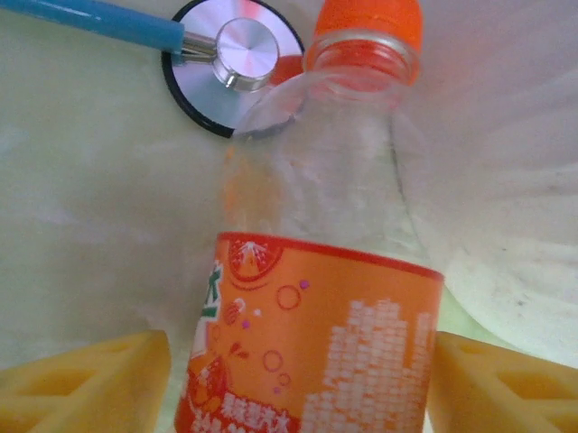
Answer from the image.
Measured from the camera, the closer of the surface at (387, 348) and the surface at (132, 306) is the surface at (387, 348).
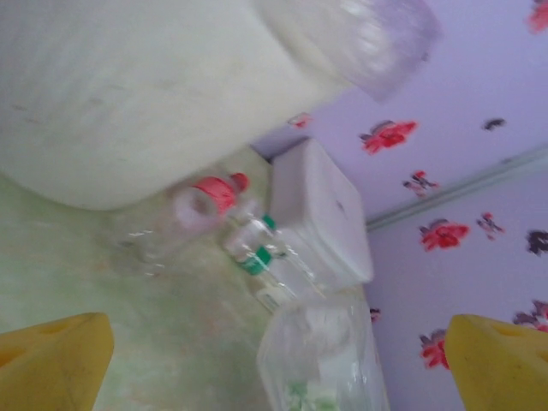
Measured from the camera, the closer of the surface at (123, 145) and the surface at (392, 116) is the surface at (123, 145).
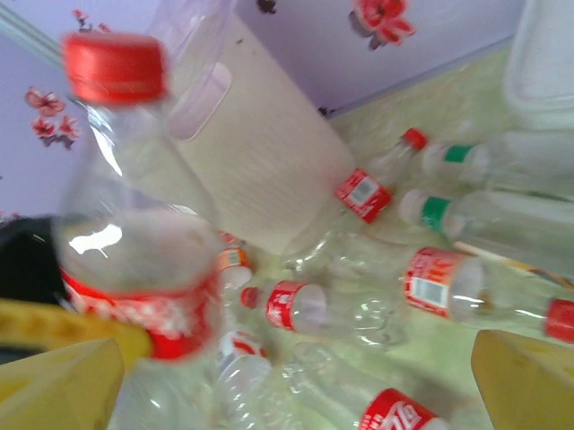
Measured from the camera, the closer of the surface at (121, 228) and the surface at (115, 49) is the surface at (115, 49).
